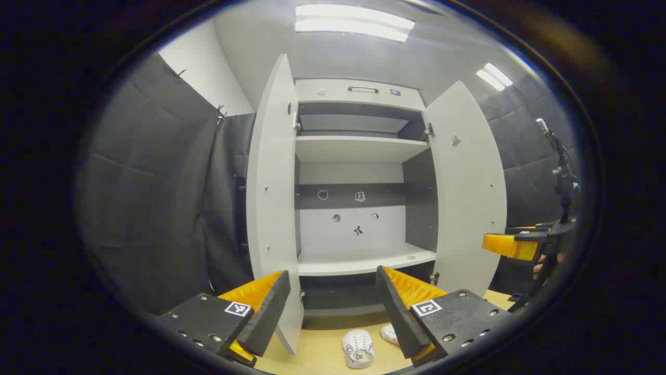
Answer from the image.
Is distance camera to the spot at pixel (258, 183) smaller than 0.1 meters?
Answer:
no
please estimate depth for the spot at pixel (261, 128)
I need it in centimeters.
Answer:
21.4 centimeters
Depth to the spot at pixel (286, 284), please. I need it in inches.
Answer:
5.3 inches
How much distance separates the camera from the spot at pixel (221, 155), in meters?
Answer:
0.801 meters
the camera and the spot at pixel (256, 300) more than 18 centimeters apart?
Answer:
no
